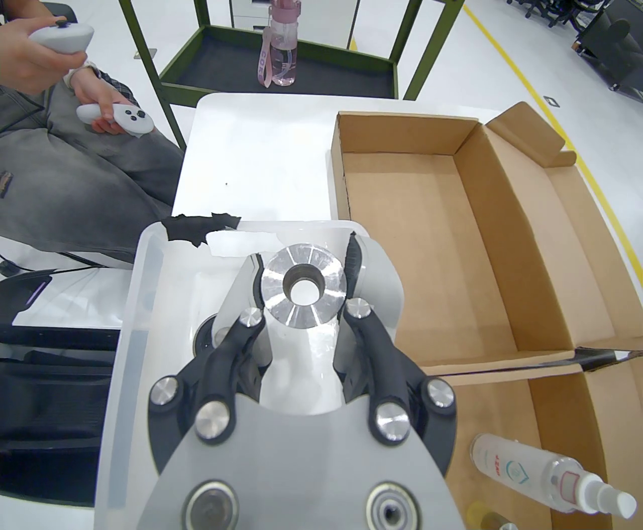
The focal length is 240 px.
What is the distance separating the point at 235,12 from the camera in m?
1.269

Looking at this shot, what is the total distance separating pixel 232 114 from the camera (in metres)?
0.398

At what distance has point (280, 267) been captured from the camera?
0.368 feet

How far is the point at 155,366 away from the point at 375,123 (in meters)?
0.400

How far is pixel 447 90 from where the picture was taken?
1461mm

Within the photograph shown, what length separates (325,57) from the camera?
75.8 cm

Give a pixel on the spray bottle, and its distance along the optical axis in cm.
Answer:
[533,470], 16.3 cm

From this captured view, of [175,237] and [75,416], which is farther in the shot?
[75,416]

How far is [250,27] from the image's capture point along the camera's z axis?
132.8cm

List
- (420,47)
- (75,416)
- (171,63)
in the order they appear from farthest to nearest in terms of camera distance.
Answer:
1. (420,47)
2. (171,63)
3. (75,416)

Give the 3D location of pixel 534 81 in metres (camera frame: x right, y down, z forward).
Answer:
(1.743, -1.358, 1.692)

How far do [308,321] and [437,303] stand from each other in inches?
9.63

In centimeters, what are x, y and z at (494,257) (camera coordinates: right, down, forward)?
(24.3, 0.5, 31.1)

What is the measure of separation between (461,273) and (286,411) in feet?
0.883

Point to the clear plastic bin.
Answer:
(144, 261)

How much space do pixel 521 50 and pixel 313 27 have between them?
1.960 metres

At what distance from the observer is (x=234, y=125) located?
15.32 inches

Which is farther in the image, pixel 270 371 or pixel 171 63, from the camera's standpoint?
pixel 171 63

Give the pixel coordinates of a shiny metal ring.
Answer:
(322,274)

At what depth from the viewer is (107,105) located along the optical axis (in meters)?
0.413
